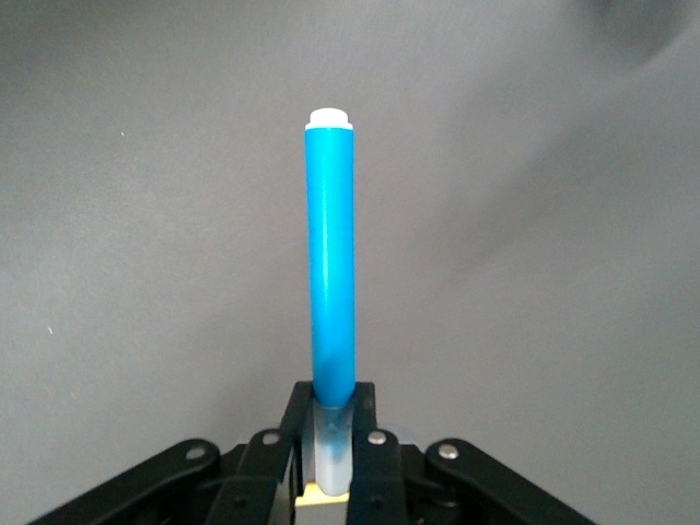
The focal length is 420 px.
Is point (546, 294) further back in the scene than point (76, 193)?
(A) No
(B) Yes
(B) Yes
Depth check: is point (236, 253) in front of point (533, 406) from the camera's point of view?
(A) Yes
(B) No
(A) Yes
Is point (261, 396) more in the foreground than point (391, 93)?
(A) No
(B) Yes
(A) No
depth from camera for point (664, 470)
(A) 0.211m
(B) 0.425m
(B) 0.425m
